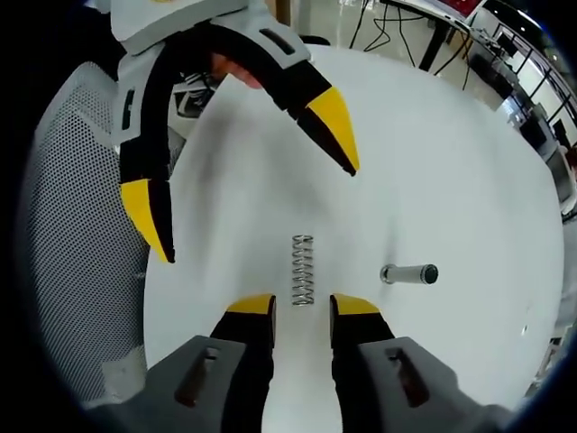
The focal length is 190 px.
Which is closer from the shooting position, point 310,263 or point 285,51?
point 285,51

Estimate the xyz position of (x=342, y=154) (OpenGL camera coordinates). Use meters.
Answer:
(0.024, 0.031, -0.094)

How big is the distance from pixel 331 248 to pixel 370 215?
0.143ft

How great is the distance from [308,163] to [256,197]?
54 millimetres

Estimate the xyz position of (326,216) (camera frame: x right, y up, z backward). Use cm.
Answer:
(2.5, -0.2, -15.0)

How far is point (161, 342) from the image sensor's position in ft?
0.386

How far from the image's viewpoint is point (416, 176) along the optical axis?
16.0 cm

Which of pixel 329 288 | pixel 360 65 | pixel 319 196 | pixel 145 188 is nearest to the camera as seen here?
pixel 145 188

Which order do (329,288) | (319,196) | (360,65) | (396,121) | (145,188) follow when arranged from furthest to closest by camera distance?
(360,65) > (396,121) > (319,196) > (329,288) > (145,188)

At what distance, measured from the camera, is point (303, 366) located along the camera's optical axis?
114 millimetres

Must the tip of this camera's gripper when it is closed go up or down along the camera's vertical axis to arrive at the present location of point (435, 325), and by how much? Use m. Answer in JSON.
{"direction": "down", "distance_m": 0.039}

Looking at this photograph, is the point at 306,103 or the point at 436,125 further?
the point at 436,125

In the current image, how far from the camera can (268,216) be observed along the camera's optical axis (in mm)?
152

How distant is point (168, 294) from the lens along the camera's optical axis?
0.436 ft

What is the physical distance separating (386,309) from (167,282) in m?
0.188

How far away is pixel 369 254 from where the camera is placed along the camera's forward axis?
140 millimetres

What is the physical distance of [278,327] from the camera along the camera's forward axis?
12.5cm

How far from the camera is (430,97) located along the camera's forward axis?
0.202 metres

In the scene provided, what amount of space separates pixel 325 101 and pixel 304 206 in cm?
8.7

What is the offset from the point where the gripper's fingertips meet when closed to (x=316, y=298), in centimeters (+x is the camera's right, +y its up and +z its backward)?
(1.2, -0.1, -0.6)

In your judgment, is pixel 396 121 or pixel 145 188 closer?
pixel 145 188

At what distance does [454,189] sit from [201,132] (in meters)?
0.290

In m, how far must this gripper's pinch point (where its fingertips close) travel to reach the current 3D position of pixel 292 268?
0.026

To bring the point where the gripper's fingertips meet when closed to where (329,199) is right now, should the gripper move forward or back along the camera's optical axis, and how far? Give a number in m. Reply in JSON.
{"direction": "forward", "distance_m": 0.029}

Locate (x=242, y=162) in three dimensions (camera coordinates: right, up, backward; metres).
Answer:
(-0.049, 0.047, -0.168)

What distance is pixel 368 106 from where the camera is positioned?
188 mm

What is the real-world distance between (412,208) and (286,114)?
0.158 meters
